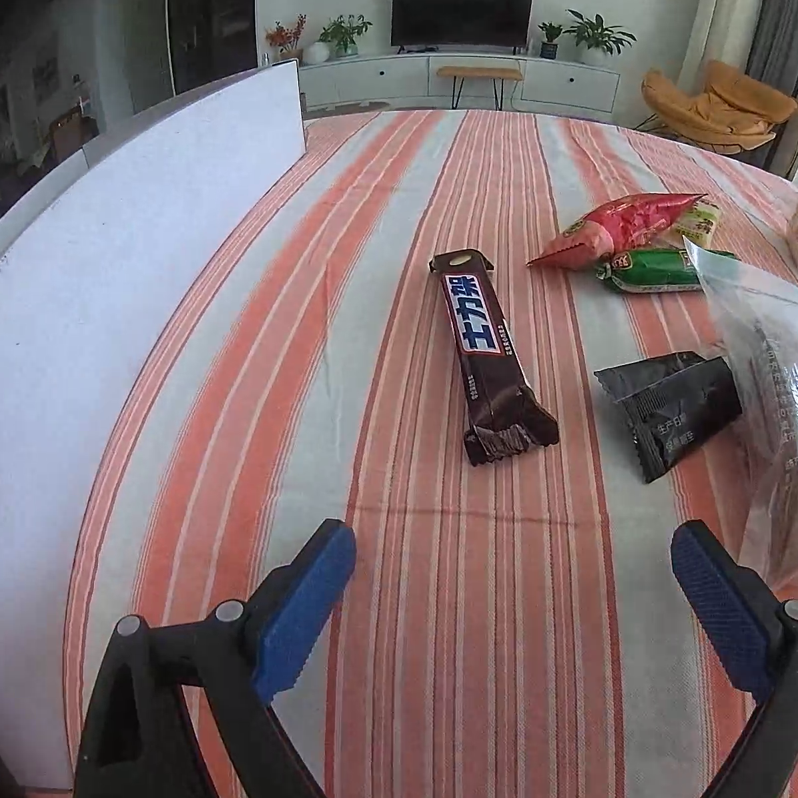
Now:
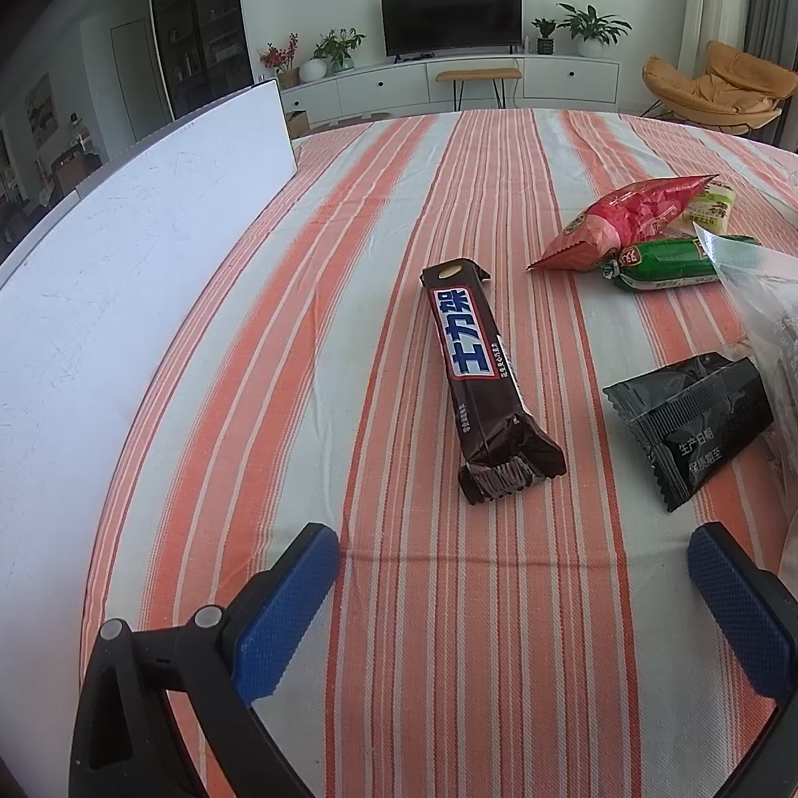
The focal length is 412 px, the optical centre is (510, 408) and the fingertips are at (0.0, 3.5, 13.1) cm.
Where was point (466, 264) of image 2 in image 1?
[475, 254]
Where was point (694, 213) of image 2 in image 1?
[682, 227]
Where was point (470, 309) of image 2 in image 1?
[479, 294]
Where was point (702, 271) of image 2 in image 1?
[685, 279]
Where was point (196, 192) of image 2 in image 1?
[216, 160]
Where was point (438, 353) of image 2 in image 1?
[446, 329]
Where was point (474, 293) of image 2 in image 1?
[482, 280]
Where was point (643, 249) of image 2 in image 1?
[633, 256]
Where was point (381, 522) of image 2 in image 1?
[390, 477]
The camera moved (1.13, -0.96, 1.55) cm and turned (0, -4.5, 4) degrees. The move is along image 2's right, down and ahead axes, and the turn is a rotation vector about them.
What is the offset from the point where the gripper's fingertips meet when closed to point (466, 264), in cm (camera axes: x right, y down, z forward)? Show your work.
Same point in image 1: (475, 254)
Lens distortion: small
With the camera's turn undone = (475, 254) rotated by (0, 4.5, -4) degrees = (497, 256)
Parallax in x = 497 − 466 = 31 px
Pixels from centre = 497 − 510 = -13 px
Depth = (focal length × move right − pixels from centre × move ahead) / parallax = (412 × 1.13 − (-13) × 1.55) / 31 = (465.56 − (-20.15)) / 31 = 485.71 / 31 = 15.7 cm
Right of the camera ≈ -1.8 cm
Down from the camera ≈ -5.8 cm
Offset = (right, down, depth) − fingertips = (-1.8, -5.8, 15.7) − (0.0, 3.5, 13.1) = (-1.8, -9.3, 2.6) cm
Would closing now pinch that exact spot? no
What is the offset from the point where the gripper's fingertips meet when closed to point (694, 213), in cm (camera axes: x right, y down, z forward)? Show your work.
Same point in image 1: (682, 227)
Lens distortion: too large to triangulate
Depth ≈ 20.8 cm
Right of the camera ≈ 11.0 cm
Down from the camera ≈ -11.7 cm
Offset = (right, down, depth) − fingertips = (11.0, -11.7, 20.8) − (0.0, 3.5, 13.1) = (11.0, -15.2, 7.7) cm
Would closing now pinch that exact spot? no
